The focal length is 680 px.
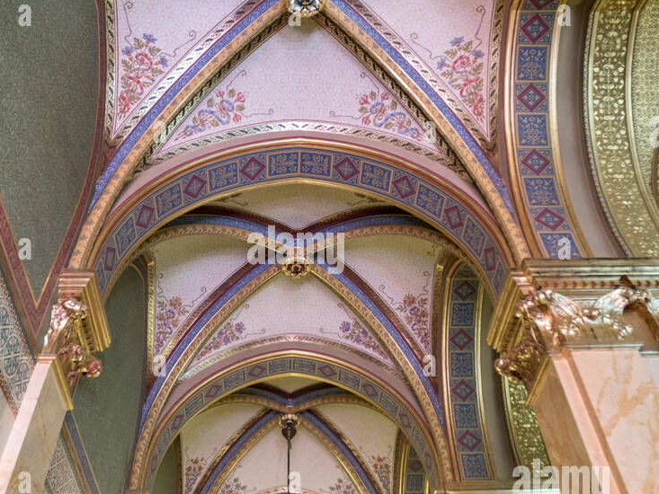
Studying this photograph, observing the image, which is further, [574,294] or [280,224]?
[280,224]

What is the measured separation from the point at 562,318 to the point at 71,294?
12.3 feet

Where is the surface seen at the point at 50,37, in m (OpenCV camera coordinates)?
(-2.18, -1.63, 5.36)

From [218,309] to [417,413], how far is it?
2.97 meters

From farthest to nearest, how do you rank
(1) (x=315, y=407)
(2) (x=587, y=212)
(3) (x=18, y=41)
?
(1) (x=315, y=407), (2) (x=587, y=212), (3) (x=18, y=41)

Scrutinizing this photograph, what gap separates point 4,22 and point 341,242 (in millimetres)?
4733

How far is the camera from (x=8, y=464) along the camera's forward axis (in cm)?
416

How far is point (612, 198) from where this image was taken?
225 inches

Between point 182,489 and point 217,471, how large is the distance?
682 mm

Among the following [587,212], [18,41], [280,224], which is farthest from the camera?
[280,224]

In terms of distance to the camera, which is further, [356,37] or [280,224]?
[280,224]

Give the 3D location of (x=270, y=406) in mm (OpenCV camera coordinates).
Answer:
(-1014, 2725, 11457)

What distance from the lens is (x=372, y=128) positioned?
7.09 meters

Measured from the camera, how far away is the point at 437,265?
8761mm

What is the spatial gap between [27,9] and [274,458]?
9403mm

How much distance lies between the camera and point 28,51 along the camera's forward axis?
4.97 meters

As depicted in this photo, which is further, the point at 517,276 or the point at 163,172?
the point at 163,172

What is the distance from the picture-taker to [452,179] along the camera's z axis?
21.5 ft

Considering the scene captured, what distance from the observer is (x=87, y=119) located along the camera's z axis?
6.10 meters

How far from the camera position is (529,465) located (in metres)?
8.03

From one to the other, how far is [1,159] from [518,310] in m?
3.88

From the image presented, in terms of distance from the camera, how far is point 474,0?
21.6 ft

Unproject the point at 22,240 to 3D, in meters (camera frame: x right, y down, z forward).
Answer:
(-2.18, -0.05, 4.76)
